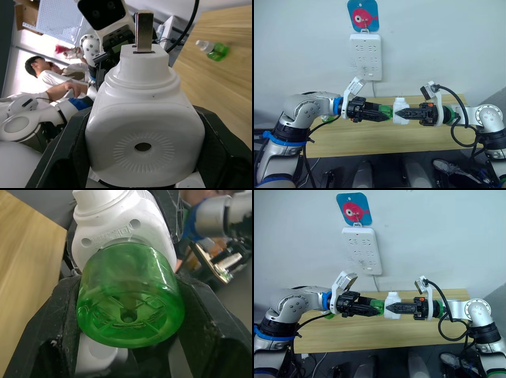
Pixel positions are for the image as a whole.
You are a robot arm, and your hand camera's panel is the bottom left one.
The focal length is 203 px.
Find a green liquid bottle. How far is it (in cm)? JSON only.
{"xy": [130, 296], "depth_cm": 7.1}
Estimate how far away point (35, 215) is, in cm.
52.9
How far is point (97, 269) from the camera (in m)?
0.082
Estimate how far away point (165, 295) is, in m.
0.071
